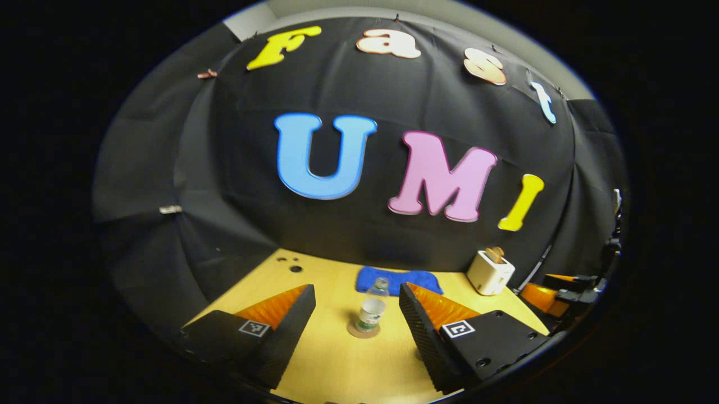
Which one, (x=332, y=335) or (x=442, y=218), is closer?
(x=332, y=335)

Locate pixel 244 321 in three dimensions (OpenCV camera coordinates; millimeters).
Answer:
(-65, 75, 64)

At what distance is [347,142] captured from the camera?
56.3 cm

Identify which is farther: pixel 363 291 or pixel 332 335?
pixel 363 291

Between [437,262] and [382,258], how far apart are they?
0.257 metres

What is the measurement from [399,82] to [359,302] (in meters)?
0.854

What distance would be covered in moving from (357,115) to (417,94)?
235 millimetres

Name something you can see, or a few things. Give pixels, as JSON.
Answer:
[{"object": "water bottle", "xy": [372, 307]}]

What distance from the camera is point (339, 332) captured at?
1.141 feet

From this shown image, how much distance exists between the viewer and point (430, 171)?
575 mm

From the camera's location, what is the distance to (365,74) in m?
0.486

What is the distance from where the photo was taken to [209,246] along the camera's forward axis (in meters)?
0.557

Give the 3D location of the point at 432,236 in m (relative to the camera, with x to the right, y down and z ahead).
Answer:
(0.292, 0.145, 0.660)

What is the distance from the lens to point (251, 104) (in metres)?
0.526

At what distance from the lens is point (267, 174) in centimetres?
61.2

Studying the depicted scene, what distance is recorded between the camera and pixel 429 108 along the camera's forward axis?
51.0 centimetres

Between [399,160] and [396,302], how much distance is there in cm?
53.6
